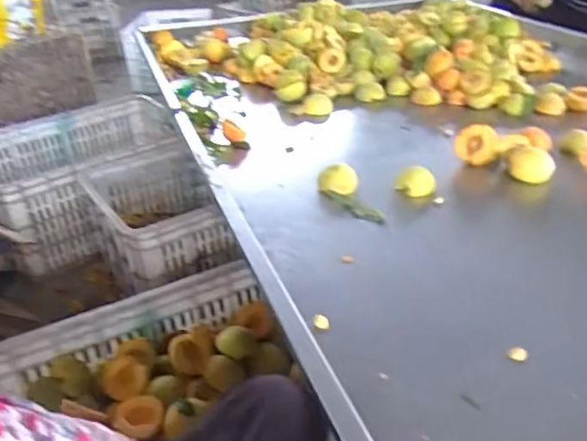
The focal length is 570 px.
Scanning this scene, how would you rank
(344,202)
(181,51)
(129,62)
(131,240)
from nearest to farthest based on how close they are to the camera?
(344,202), (131,240), (181,51), (129,62)

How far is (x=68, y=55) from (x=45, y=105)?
0.22m

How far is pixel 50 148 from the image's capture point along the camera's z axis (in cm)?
159.3

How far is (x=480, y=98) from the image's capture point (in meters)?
1.19

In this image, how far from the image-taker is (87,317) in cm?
86.4

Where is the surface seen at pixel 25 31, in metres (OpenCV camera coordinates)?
(-0.930, -0.655, 1.988)

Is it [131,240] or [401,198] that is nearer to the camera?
[401,198]

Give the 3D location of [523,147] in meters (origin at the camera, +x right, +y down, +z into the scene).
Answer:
(0.377, -0.120, 0.938)

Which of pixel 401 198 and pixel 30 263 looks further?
pixel 30 263

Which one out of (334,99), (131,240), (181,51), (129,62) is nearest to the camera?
(131,240)

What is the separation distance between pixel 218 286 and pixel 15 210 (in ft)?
2.06

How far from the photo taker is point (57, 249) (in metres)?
1.41

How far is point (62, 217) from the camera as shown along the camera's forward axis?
4.467 feet

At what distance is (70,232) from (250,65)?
1.951ft

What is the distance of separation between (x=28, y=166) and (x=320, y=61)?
0.84 meters

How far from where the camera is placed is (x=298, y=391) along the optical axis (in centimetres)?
75.2

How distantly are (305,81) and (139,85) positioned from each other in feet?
4.59

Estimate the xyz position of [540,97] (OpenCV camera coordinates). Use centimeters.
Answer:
(50.3, -25.1, 116.6)

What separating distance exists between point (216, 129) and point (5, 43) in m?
1.25

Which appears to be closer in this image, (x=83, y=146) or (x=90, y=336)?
(x=90, y=336)

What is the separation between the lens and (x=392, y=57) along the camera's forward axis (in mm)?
1335

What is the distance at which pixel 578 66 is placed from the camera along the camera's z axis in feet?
4.69

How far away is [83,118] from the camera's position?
63.58 inches
